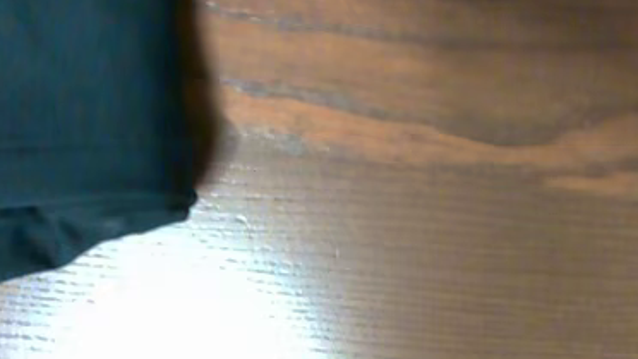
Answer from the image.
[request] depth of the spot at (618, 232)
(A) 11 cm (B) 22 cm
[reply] B
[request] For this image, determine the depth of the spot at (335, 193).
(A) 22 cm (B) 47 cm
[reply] A
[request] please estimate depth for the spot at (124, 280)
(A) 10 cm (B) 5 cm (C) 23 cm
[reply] C
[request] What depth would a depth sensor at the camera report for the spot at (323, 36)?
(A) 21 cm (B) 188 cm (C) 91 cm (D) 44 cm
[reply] A
